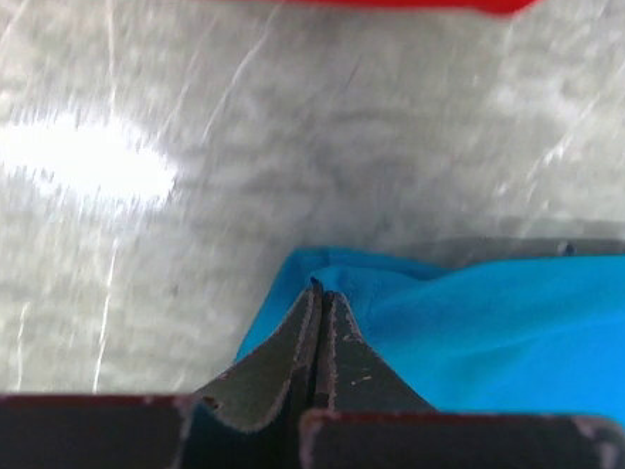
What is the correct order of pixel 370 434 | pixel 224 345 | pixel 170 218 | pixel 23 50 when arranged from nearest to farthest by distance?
pixel 370 434
pixel 23 50
pixel 170 218
pixel 224 345

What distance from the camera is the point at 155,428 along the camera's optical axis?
0.109 feet

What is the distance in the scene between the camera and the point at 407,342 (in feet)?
0.613

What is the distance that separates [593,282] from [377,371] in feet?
0.423

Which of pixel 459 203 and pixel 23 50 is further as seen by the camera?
pixel 459 203

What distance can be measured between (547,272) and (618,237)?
0.091 ft

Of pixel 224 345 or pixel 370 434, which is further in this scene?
pixel 224 345

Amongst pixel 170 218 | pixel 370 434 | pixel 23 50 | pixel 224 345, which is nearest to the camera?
pixel 370 434

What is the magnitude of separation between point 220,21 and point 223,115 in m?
0.023

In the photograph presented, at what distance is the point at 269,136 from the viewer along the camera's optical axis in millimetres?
153

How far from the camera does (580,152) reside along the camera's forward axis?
0.546ft

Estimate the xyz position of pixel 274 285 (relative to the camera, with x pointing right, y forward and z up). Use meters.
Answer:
(-0.012, 0.173, -0.016)

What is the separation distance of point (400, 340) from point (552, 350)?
0.202 ft

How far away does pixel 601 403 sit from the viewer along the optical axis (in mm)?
215

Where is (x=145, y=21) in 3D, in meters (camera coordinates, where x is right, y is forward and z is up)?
(-0.041, 0.138, 0.052)

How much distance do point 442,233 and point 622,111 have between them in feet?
0.216

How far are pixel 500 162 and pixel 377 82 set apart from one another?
0.046 meters

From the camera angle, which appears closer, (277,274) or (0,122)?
(0,122)

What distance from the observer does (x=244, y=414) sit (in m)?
0.072

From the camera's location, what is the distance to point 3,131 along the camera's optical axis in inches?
5.71

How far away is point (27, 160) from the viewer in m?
0.149

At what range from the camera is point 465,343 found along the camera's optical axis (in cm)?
18.9

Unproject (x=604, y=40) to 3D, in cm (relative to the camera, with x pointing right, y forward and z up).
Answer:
(8.3, 15.2, 5.5)
